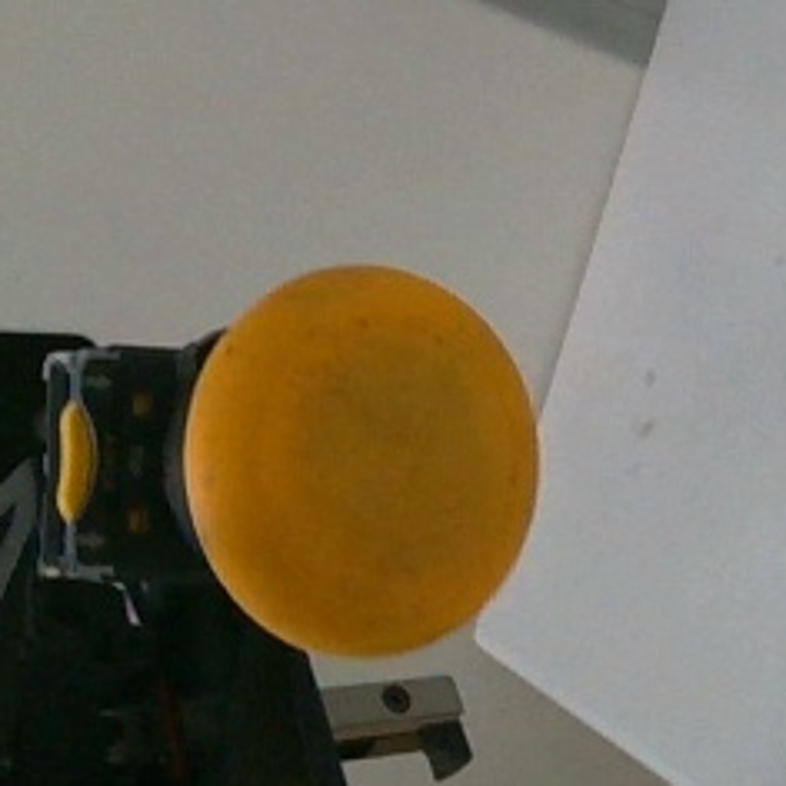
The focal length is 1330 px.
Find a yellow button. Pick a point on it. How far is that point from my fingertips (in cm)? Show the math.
Where the fingertips would meet: pixel (443, 581), depth ≈ 10.0 cm
Yellow button: pixel (361, 424), depth ≈ 12.4 cm
Ahead = object depth - fingertip depth = 12.4 - 10.0 = 2.4 cm
Right of the fingertips ≈ -0.6 cm
Down from the fingertips ≈ -0.9 cm
Total distance = √(ahead² + right² + down²) = √(2.4² + (-0.6)² + (-0.9)²) = 2.6 cm
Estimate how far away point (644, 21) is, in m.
0.868
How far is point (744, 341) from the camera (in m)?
0.607
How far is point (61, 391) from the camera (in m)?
0.167
